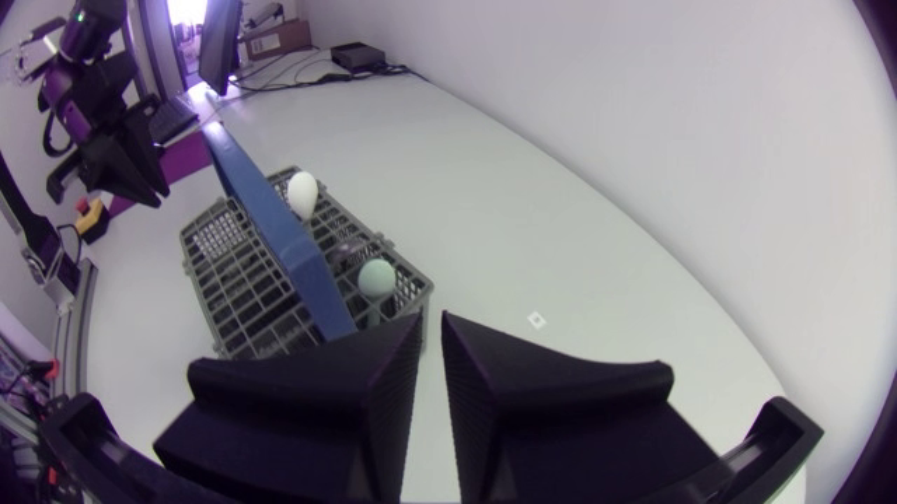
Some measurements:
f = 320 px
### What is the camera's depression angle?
50 deg

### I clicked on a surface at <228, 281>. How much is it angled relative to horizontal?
1 deg

